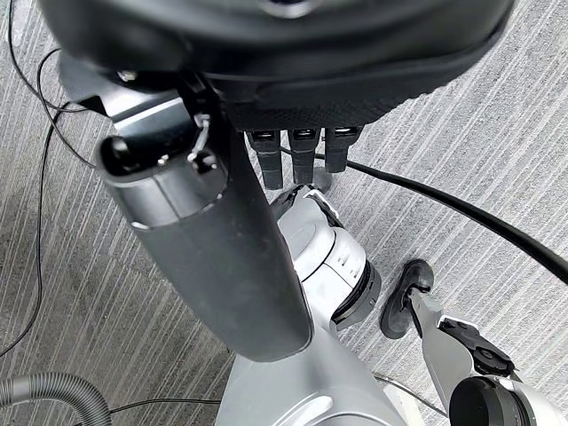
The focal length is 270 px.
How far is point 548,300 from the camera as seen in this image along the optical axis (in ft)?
1.919

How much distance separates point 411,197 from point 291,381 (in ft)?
1.631

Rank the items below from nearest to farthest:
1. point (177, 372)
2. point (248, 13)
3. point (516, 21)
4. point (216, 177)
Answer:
point (248, 13), point (216, 177), point (516, 21), point (177, 372)

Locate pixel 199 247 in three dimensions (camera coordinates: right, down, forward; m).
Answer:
(-0.022, 0.007, 0.073)

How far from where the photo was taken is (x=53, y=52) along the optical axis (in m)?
0.621

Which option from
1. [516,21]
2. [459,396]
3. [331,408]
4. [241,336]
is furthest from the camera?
[516,21]

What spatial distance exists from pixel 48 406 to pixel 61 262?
19.50 inches

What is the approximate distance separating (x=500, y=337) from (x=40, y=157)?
1.187 m

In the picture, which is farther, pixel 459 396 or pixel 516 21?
pixel 516 21

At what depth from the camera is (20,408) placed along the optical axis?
2.787 feet

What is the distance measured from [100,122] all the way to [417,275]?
80.6 centimetres

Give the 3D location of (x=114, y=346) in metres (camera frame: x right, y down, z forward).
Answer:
(-0.468, 0.351, 0.754)

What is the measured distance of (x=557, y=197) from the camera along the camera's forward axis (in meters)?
0.542

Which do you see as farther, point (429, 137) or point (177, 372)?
point (177, 372)

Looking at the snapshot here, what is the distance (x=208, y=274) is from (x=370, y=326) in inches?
25.62

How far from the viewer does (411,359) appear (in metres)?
0.644

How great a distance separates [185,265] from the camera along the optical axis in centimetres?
8.1

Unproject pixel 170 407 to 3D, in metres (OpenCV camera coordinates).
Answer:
(-0.312, 0.527, 0.760)

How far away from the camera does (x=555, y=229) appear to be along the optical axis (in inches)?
21.87

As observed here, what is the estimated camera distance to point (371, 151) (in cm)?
57.2

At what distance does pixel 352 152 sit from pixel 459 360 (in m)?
0.410

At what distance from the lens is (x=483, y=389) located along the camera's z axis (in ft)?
0.972

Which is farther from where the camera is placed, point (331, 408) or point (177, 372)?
point (177, 372)
